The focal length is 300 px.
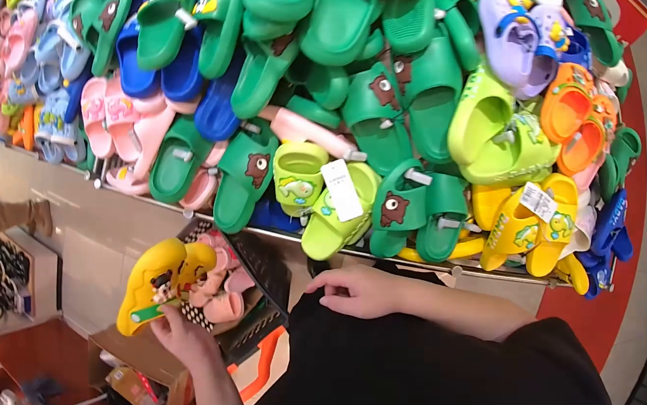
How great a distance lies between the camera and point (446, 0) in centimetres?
35.1

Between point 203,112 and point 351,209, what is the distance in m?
0.301

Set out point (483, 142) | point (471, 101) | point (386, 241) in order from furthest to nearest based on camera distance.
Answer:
point (386, 241)
point (483, 142)
point (471, 101)

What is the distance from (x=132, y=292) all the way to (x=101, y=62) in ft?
1.404

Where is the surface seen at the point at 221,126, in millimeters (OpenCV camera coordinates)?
(-177, -131, 486)

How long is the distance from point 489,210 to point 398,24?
1.169 ft

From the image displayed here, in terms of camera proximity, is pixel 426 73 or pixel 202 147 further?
pixel 202 147

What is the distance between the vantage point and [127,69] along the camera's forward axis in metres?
0.414

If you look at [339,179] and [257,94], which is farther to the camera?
[339,179]

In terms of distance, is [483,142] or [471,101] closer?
[471,101]

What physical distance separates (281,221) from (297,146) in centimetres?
22.3

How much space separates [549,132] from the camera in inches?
15.05

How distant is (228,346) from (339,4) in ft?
3.686

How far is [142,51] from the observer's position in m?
0.348

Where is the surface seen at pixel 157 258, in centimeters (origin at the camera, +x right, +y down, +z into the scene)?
(-24.1, 8.7, 38.7)

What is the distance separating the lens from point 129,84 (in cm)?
41.8

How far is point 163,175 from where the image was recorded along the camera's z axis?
51.8cm

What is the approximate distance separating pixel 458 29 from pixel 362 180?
0.294 m

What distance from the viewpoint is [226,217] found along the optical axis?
55.7 centimetres

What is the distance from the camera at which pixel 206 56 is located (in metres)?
0.401

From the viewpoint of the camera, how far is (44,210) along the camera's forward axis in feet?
5.445

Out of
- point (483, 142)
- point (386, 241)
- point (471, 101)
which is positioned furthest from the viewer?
point (386, 241)

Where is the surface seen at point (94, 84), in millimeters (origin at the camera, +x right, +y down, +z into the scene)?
(-516, -259, 489)
